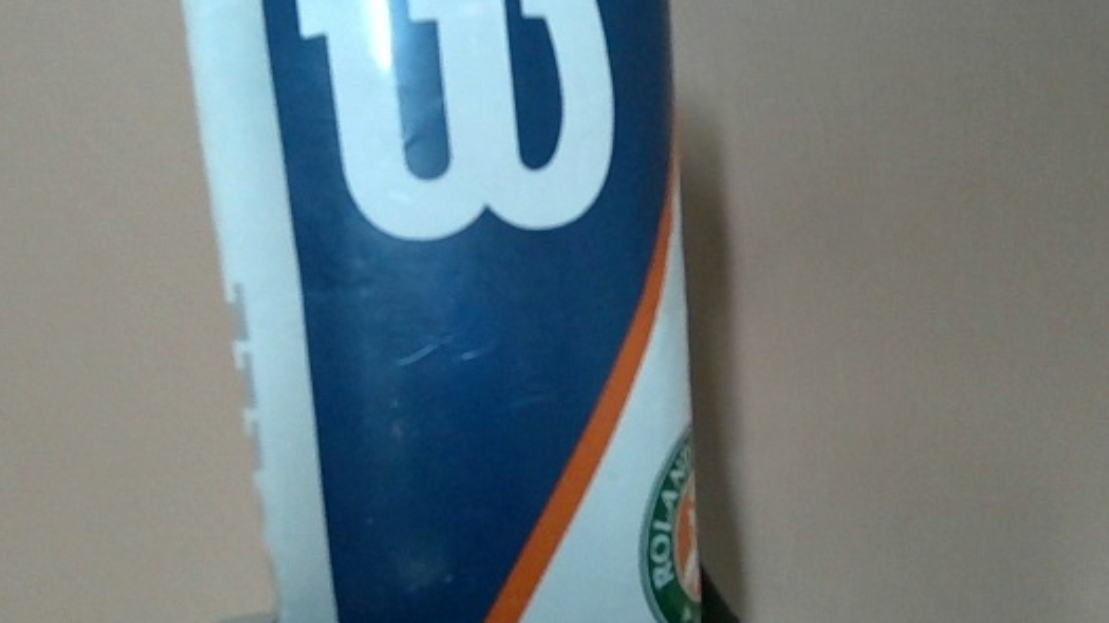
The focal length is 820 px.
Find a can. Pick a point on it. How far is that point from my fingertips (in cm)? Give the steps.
Where the fingertips would meet: at (521, 607), depth ≈ 16.4 cm
Can: at (427, 3), depth ≈ 8.7 cm
Forward = object depth - fingertip depth = 8.7 - 16.4 = -7.7 cm
Right of the fingertips ≈ -0.5 cm
Down from the fingertips ≈ -9.4 cm
Total distance = sqrt(forward^2 + right^2 + down^2) = sqrt((-7.7)^2 + (-0.5)^2 + (-9.4)^2) = 12.2 cm
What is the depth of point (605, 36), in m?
0.09
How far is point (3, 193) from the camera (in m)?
0.22
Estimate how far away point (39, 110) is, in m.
0.22
